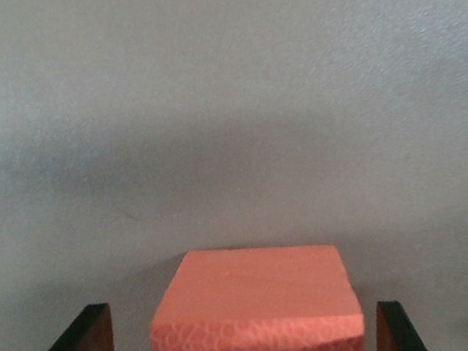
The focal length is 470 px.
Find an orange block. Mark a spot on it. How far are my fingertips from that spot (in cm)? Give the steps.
Where the fingertips would meet: at (245, 310), depth ≈ 16.4 cm
Orange block: at (258, 328), depth ≈ 12.6 cm
Forward = object depth − fingertip depth = 12.6 − 16.4 = -3.8 cm
Right of the fingertips ≈ 0.6 cm
Down from the fingertips ≈ -0.9 cm
Straight-line distance = √(forward² + right² + down²) = √((-3.8)² + 0.6² + (-0.9)²) = 4.0 cm
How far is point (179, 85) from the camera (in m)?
0.181
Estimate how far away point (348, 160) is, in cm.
18.3
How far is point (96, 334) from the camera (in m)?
0.136
